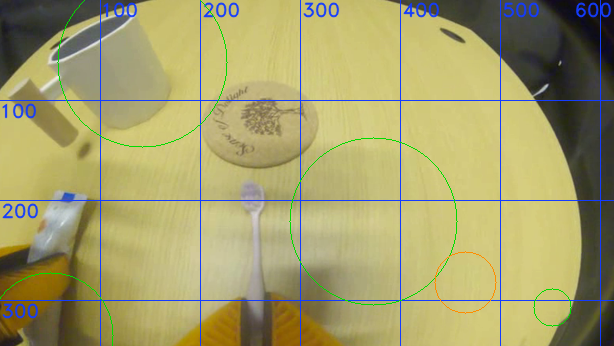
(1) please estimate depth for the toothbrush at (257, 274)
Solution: 141 mm.
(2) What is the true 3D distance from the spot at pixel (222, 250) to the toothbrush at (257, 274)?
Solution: 30 mm.
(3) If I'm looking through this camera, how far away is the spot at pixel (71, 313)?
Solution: 106 mm.
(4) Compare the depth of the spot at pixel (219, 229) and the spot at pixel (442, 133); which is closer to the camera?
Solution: The spot at pixel (219, 229).
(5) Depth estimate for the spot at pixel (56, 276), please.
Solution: 95 mm.
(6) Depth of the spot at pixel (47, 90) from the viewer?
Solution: 108 mm.
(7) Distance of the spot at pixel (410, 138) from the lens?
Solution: 212 mm.
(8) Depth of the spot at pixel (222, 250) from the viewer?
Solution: 152 mm.
